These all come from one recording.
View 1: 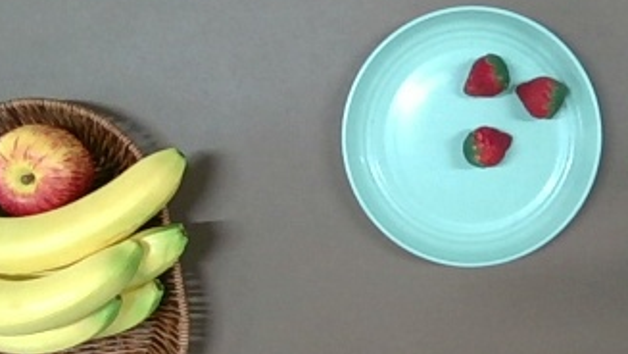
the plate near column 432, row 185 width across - 0.200 m.
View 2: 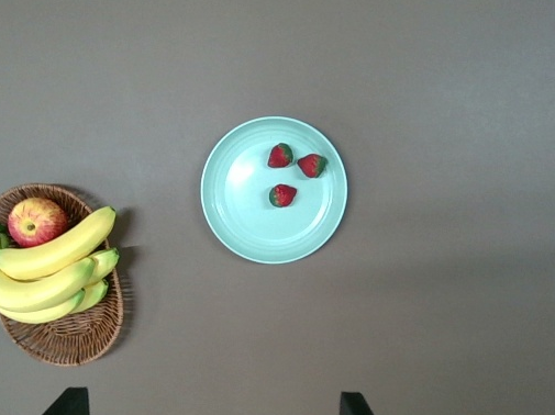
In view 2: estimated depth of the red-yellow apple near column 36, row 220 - 0.576 m.
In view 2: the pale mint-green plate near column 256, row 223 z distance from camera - 0.611 m.
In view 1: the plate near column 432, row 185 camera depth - 0.601 m.
